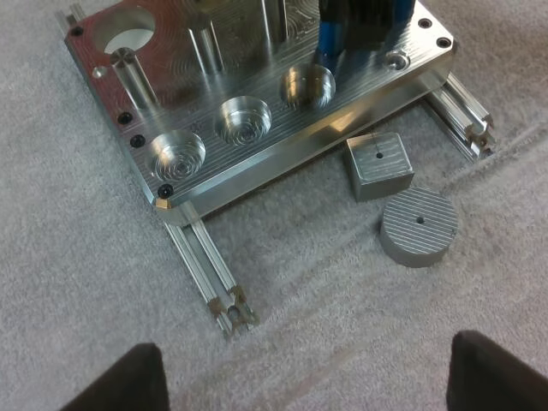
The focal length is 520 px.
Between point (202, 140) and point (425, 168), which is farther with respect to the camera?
point (425, 168)

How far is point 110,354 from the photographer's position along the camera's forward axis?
0.36 m

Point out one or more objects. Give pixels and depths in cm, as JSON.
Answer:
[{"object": "fixture", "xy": [256, 162], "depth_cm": 35.4}]

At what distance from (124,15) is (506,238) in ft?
1.11

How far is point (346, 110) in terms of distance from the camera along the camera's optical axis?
364 mm

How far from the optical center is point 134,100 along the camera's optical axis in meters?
0.37

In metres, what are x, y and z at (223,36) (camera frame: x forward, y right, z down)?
(0.394, -0.046, -0.134)

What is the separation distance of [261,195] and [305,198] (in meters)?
0.03

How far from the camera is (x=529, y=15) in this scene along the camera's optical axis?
0.45 meters

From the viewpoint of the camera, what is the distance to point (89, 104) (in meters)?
0.45

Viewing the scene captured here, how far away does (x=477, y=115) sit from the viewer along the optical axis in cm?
39.1

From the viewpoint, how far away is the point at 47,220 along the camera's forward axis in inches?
15.98

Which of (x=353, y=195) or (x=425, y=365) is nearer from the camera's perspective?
(x=425, y=365)

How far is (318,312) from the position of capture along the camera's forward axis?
1.183 ft

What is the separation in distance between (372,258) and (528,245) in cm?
10.9

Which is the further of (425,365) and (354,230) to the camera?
(354,230)

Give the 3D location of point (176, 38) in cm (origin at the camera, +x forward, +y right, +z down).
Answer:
(39.7, -8.1, -13.4)

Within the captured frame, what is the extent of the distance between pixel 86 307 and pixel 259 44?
0.23 meters
